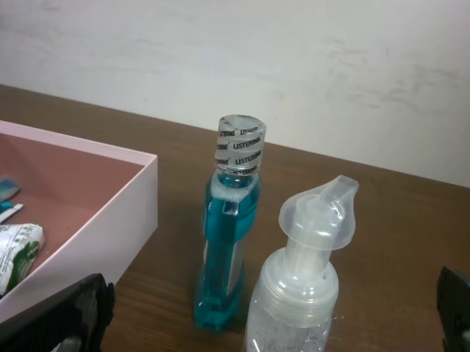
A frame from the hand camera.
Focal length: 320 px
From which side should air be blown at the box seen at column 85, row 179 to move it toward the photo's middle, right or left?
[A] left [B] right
[A]
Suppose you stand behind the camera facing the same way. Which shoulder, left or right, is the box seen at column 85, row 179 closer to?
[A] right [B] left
[B]
